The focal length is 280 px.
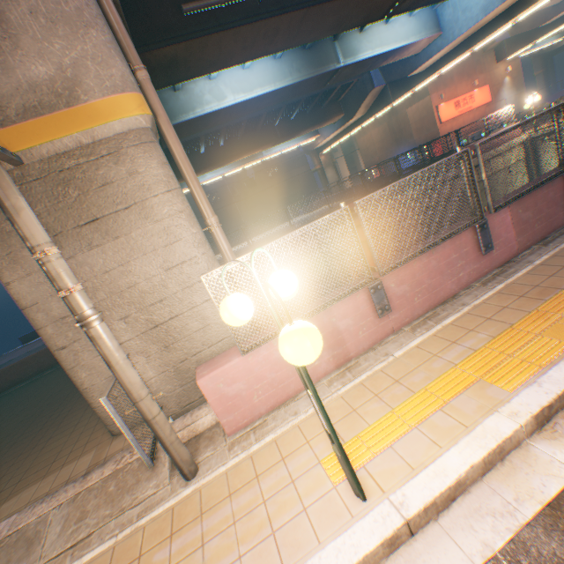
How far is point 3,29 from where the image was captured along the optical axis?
379 cm

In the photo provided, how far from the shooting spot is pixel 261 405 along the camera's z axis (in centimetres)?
407

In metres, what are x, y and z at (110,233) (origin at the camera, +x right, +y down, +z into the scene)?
(-2.75, -0.77, 4.52)

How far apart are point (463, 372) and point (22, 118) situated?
6755 mm

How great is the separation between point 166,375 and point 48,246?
3.05 m

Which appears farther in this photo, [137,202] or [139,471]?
[137,202]

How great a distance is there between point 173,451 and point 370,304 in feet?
11.1

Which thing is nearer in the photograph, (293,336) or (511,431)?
(293,336)

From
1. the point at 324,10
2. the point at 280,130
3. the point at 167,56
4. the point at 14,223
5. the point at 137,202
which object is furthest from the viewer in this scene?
the point at 280,130

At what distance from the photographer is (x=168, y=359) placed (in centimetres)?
504

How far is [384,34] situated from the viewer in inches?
618

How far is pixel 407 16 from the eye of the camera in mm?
15992

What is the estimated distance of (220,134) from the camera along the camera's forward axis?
893 inches

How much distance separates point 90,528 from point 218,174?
30.1 metres

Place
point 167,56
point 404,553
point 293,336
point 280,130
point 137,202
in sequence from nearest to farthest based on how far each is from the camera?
point 293,336 → point 404,553 → point 137,202 → point 167,56 → point 280,130

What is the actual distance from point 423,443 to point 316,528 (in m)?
1.27

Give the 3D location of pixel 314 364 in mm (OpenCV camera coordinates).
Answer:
(485, 1243, 4254)

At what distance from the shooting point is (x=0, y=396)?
462 inches

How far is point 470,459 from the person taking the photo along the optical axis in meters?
2.49

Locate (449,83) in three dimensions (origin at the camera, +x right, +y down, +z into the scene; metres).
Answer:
(15.75, -18.64, 26.45)

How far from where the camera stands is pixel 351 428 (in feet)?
10.8

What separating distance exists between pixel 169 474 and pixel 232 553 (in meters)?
1.53

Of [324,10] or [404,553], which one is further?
[324,10]
